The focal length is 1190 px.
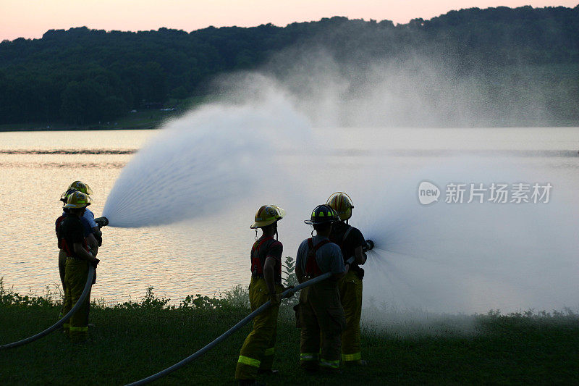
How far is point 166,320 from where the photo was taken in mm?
24906

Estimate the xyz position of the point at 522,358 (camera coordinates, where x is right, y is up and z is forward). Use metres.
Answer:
(3.74, -2.67, 19.16)

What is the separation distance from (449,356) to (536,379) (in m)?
2.46

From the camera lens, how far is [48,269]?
43.2 meters

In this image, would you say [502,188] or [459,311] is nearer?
[459,311]

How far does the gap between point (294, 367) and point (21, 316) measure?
8.55 metres

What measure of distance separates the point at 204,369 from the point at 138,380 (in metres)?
1.35

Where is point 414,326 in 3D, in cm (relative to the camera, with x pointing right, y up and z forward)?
(250, -267, 2387)

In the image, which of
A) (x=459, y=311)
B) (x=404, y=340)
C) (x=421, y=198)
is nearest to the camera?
(x=404, y=340)

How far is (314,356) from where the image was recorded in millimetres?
18250

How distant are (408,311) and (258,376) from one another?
10131mm

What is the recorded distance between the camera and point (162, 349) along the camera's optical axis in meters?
20.7

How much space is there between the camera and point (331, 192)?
71.6 metres

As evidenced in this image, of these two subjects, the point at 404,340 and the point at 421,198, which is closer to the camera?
the point at 404,340

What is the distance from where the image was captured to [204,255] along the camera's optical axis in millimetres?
48250

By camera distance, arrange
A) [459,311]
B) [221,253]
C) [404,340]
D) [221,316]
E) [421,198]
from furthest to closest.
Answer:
[221,253], [421,198], [459,311], [221,316], [404,340]

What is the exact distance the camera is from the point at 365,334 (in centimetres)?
2261

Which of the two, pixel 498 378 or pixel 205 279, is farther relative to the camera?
pixel 205 279

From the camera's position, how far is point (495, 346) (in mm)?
20531

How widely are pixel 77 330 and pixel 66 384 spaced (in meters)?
4.03

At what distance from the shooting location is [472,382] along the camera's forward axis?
1725 cm

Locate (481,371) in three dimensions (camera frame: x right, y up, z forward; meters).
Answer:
(2.92, -2.72, 18.11)

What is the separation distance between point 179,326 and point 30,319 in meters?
3.29
